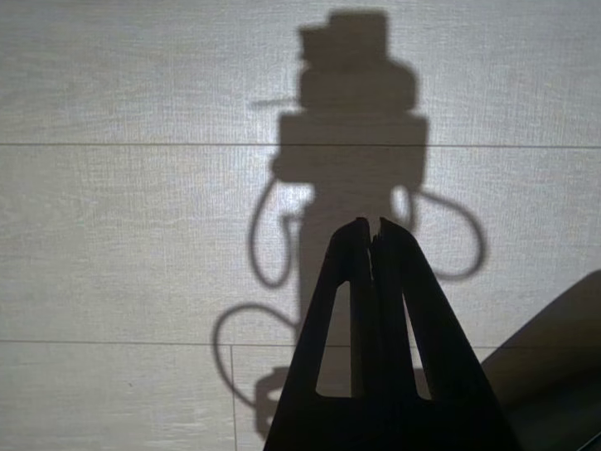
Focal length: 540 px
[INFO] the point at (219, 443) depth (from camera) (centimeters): 56.5
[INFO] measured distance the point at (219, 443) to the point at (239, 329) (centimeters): 13.5
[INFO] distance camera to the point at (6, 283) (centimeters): 54.4
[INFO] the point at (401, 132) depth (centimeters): 48.9
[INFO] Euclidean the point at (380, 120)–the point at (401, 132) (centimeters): 2.1
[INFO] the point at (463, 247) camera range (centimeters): 50.6
